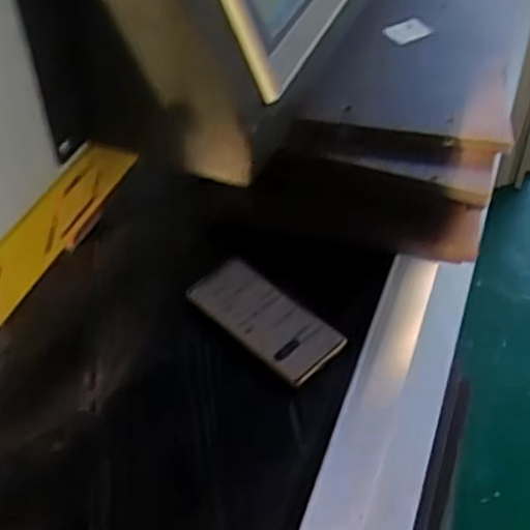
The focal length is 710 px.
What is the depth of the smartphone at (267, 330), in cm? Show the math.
Opposite edges: (211, 272), (323, 365)
Actual size across the view ≈ 14.9 cm
Size in the image = √((323 - 211)² + (365 - 272)²) = 146 px
Distance from the camera = focal length × actual size / size in the image = 710 × 14.9 / 146 = 72.5 cm
